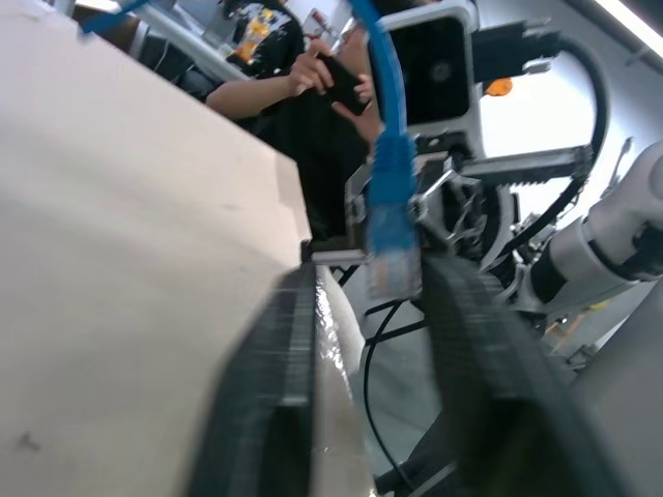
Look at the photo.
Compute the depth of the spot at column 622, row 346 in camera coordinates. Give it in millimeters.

232

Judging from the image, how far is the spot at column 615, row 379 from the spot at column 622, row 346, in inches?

0.9

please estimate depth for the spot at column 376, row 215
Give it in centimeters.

10.1

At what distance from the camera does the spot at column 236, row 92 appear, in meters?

1.035

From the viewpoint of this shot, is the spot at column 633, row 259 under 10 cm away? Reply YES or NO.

NO.

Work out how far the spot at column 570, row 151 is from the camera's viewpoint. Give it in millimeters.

145

